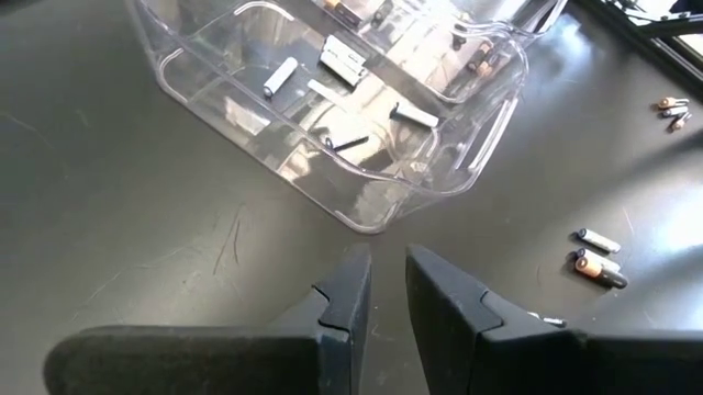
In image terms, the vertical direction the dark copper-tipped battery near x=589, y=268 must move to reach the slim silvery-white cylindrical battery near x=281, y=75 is up.
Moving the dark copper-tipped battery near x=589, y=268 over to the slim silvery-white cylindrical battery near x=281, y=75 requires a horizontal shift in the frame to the left.
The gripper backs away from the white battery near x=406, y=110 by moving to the left.
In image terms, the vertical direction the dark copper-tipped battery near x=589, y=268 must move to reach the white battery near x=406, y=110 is up.
